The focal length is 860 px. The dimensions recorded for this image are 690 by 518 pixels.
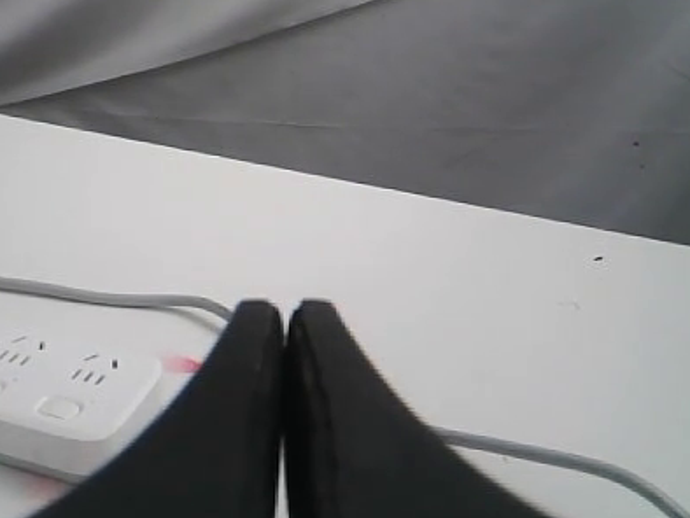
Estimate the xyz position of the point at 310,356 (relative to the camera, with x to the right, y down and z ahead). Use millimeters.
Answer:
(-4, 11, 100)

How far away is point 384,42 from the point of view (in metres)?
1.171

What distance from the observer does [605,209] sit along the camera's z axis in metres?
1.211

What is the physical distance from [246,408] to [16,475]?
343mm

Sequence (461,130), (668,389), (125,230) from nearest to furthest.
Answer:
(668,389), (125,230), (461,130)

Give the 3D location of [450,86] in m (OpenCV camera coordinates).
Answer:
(0.145, -0.236, 1.181)

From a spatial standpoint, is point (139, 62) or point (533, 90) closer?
point (533, 90)

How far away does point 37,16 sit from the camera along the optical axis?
4.083 ft

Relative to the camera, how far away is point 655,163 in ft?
3.824

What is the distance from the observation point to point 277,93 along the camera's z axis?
123.9 centimetres

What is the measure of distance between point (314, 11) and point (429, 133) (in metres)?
0.237

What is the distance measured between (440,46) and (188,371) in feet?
2.599

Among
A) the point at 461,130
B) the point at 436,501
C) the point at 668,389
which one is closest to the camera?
the point at 436,501

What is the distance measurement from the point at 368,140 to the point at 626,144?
342mm

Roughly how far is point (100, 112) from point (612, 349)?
0.982m

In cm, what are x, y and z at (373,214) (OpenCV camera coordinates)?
(2.2, -3.5, 67.4)

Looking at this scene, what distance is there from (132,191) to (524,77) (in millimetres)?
660

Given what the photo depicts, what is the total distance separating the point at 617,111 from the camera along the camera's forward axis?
114.8 centimetres

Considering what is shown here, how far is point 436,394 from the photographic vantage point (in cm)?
48.9

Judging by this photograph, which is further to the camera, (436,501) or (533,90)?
(533,90)

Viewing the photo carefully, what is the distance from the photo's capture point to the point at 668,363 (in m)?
0.539

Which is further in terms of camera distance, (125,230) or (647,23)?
(647,23)

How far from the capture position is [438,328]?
1.788 ft
